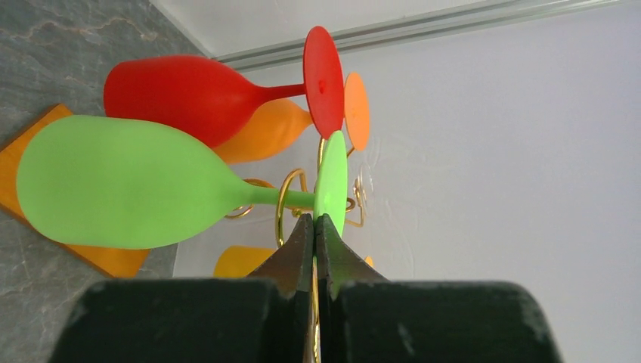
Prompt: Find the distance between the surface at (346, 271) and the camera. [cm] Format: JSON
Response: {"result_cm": 8.2}

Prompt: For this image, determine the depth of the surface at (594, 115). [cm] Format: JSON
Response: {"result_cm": 43.6}

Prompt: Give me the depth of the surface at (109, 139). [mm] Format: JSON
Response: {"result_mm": 170}

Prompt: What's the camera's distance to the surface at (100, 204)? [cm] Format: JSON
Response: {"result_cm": 16.6}

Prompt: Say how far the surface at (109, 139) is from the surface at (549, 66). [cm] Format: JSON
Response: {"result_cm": 56.2}

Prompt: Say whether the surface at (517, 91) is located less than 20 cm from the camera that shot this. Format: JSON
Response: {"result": false}

